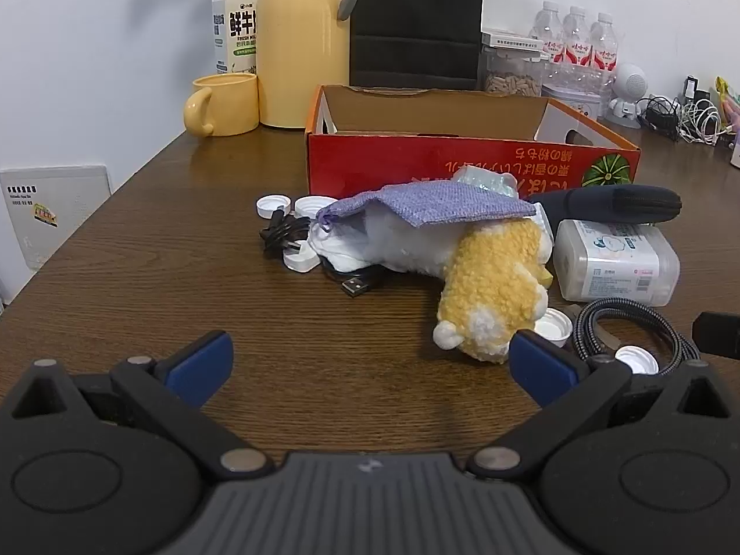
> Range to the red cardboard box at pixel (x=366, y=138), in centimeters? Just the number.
34.8
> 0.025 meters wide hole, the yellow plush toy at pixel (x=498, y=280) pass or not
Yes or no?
No.
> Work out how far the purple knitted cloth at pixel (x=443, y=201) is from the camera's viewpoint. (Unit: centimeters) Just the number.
24.0
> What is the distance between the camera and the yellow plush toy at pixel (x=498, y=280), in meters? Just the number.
0.213
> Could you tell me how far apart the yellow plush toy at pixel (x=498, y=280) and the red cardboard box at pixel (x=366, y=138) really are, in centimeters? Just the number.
18.1
